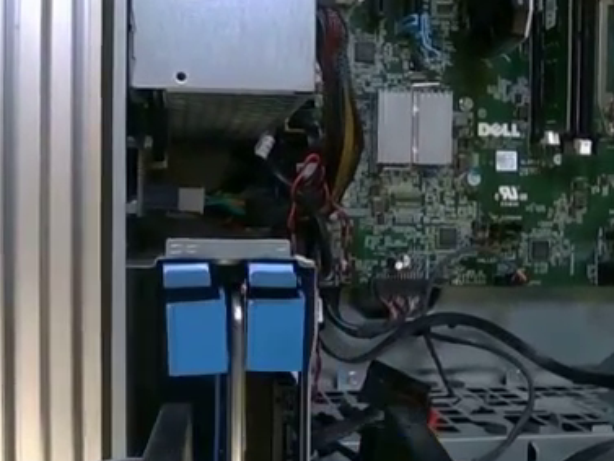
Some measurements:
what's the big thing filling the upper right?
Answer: a green motherboard
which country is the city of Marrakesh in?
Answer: Morocco
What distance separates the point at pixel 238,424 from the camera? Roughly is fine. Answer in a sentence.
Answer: The depth is 24 cm.
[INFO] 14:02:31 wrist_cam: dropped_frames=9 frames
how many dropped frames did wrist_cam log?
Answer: wrist_cam logged 9 dropped frames.
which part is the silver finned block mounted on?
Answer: the green circuit board
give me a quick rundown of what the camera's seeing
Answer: It's a top-down view into an open computer case. There's a green circuit board on the right, a metal box at the top and a bay with two blue tabs below it, with cables running between them. A ribbed, silvery surface runs down the left side.
